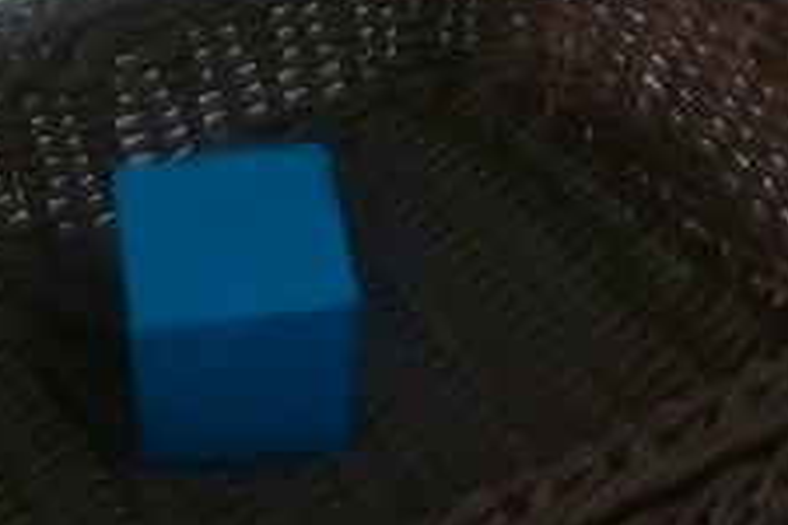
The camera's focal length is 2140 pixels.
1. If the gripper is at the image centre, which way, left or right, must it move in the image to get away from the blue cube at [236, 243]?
Right
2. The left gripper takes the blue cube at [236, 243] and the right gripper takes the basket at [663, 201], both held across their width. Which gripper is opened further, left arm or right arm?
Right arm
